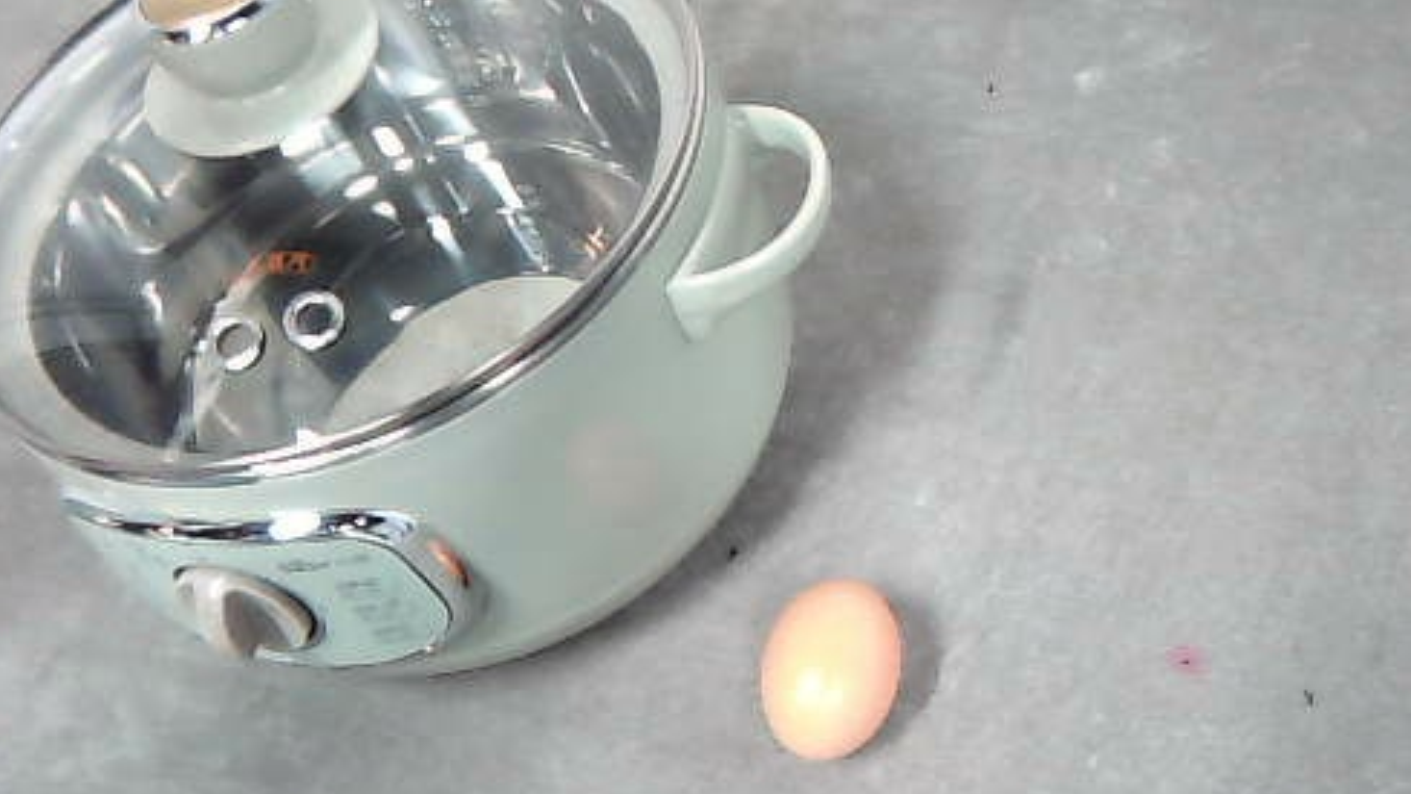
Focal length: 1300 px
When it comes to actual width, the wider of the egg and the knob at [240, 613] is the egg.
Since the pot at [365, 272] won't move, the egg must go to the left in the image to meet it.
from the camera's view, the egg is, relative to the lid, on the right.
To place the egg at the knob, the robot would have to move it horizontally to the left in the image.
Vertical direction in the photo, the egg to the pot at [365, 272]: up.
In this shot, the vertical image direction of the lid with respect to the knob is up.
